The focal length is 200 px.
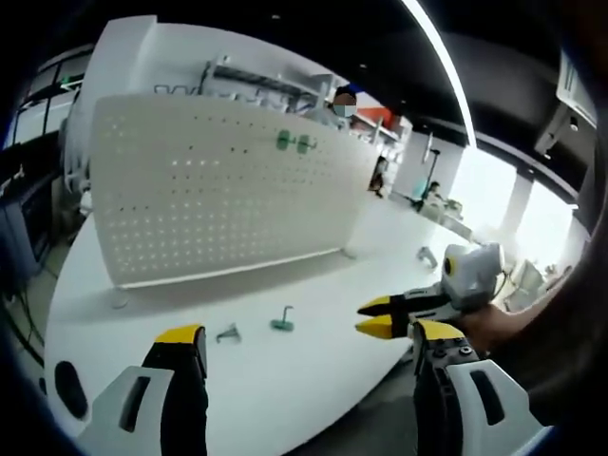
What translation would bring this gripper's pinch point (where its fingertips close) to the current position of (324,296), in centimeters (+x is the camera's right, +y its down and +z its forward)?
(4.4, 10.3, 34.0)

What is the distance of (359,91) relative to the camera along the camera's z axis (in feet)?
10.742

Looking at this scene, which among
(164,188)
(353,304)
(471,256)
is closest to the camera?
(471,256)

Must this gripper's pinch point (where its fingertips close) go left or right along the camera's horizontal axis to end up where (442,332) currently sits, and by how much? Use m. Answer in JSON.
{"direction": "right", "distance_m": 0.075}

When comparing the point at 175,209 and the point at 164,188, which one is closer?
the point at 164,188

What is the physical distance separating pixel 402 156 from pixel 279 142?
5.194 metres

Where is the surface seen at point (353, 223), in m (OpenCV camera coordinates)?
(0.159, -0.029, 0.679)

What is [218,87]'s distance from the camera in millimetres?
1908

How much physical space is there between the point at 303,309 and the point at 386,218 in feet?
3.403

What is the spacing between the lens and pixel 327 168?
483 mm

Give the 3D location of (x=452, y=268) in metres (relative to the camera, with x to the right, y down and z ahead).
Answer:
(0.163, 0.040, 0.181)

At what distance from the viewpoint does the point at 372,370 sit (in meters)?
0.292

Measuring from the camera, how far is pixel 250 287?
0.429 m

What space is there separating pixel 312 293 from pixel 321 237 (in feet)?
0.623

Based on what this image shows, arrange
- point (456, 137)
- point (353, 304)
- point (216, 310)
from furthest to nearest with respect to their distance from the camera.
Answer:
point (456, 137) → point (353, 304) → point (216, 310)

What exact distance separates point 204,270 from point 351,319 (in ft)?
1.126

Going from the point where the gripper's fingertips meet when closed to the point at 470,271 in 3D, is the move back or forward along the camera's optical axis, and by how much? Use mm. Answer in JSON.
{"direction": "forward", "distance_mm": 36}

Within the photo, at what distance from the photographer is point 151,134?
8.55 inches

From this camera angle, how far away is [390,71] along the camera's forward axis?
2.413 metres

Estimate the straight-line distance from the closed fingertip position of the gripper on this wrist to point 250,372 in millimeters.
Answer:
227

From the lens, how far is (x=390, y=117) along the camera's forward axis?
3.973 meters

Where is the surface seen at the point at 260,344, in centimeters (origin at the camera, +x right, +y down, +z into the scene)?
(-8.1, 19.4, 30.6)

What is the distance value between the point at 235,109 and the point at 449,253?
0.385 metres

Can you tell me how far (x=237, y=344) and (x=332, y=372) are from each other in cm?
17.1

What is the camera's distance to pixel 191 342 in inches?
2.97

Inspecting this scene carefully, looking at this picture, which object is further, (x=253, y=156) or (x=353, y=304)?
(x=353, y=304)

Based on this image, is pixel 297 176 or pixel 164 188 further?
pixel 297 176
